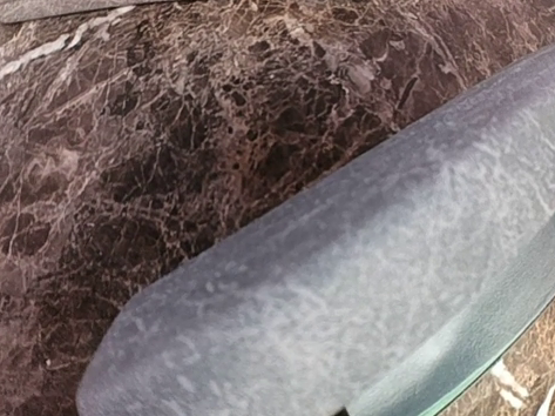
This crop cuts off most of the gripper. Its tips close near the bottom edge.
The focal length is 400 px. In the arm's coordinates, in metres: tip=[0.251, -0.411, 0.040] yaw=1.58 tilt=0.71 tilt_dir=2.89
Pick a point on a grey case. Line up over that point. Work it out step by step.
Grey case: at (270, 330)
Going straight down, the gripper lands at: (286, 377)
Offset right in the image ≈ -0.016 m
Offset up in the image ≈ 0.024 m
Image right, in the arm's axes = (cos(yaw), sin(yaw)) = (cos(1.58), sin(1.58)) = (-0.009, 1.000)
Image up, in the arm's axes = (-sin(yaw), cos(yaw)) = (-1.000, -0.009)
Move = offset right × image right + offset up × image up = -0.016 × (-0.009, 1.000) + 0.024 × (-1.000, -0.009) = (-0.024, -0.016) m
New position = tip + move = (0.251, -0.411) + (-0.024, -0.016) = (0.227, -0.427) m
Length of the move = √((-0.024)² + (-0.016)²) = 0.029 m
Lined up to begin with (within 0.02 m)? 0.029 ≥ 0.02, so no
